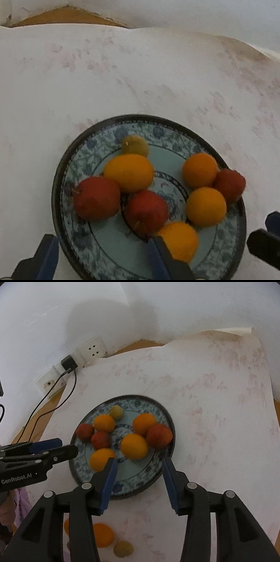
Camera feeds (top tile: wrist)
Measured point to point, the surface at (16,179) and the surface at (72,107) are ten centimetres apart.
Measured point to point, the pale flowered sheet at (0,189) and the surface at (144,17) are thirty-six centimetres apart.
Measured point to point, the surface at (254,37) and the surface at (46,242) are thirty-eight centimetres apart.
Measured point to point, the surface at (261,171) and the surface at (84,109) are twenty-four centimetres apart.
